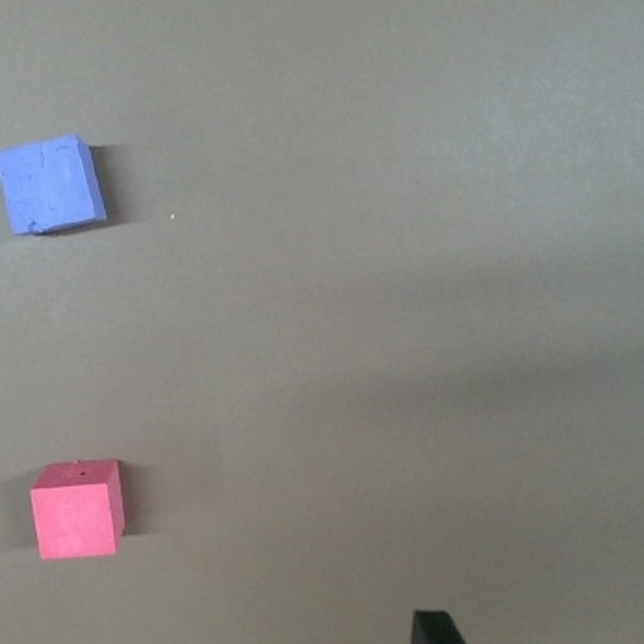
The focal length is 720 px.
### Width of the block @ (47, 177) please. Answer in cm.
6.6 cm.

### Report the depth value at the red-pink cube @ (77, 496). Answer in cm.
55.6 cm.

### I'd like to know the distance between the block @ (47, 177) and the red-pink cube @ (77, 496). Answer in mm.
239 mm.

